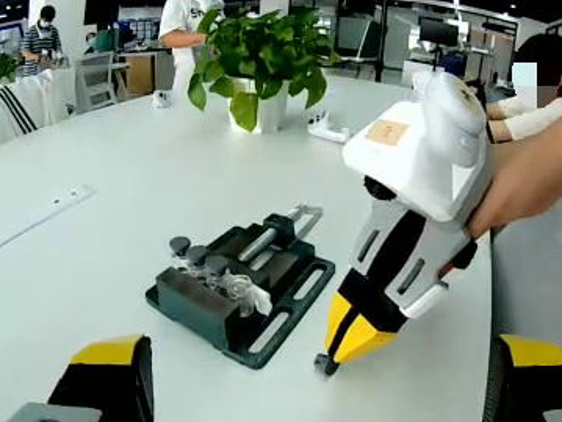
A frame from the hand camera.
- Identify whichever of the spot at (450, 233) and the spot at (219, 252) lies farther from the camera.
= spot at (219, 252)
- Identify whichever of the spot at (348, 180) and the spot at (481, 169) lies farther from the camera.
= spot at (348, 180)
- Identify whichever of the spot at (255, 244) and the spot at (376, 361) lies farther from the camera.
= spot at (255, 244)
